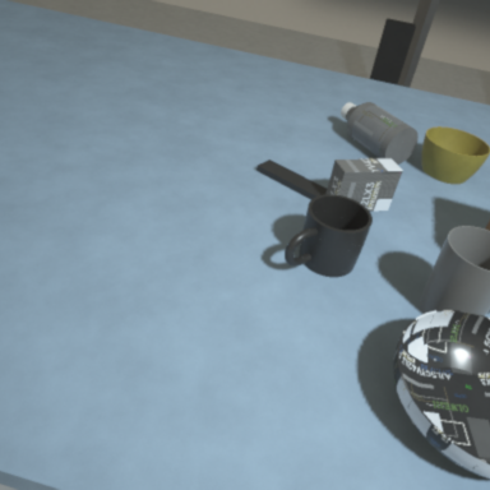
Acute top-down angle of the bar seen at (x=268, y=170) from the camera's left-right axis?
41 deg.
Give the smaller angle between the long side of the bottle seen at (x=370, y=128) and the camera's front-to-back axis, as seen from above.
32 deg.
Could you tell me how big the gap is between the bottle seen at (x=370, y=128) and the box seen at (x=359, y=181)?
10 cm.
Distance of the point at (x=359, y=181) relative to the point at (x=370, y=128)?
19 cm.
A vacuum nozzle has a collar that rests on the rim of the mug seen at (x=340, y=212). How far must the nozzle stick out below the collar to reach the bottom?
6 cm.
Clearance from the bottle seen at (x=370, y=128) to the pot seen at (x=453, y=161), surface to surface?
1 cm.
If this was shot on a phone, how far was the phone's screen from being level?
51 deg.
